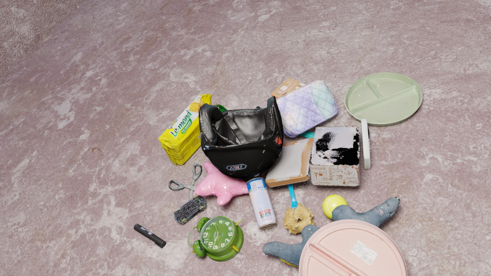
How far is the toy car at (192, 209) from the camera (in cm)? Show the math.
Edge pixels: (175, 220), (204, 199)
Real size ≈ 10.9 cm
Size in the image = √((204 − 175)² + (220 − 199)²) = 36 px
Focal length ≈ 350 px
Depth = focal length × real size / size in the image = 350 × 10.9 / 36 = 106.0 cm
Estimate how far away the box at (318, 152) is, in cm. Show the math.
Edge pixels: (266, 176), (359, 175)
Real size ≈ 26.4 cm
Size in the image = √((359 − 266)² + (176 − 175)²) = 93 px
Depth = focal length × real size / size in the image = 350 × 26.4 / 93 = 99.4 cm
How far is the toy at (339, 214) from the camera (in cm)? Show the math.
Edge pixels: (275, 256), (398, 197)
Real size ≈ 32.3 cm
Size in the image = √((398 − 275)² + (256 − 197)²) = 136 px
Depth = focal length × real size / size in the image = 350 × 32.3 / 136 = 83.1 cm
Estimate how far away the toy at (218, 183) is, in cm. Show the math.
Edge pixels: (203, 167), (247, 186)
Real size ≈ 14.5 cm
Size in the image = √((247 − 203)² + (186 − 167)²) = 48 px
Depth = focal length × real size / size in the image = 350 × 14.5 / 48 = 105.7 cm
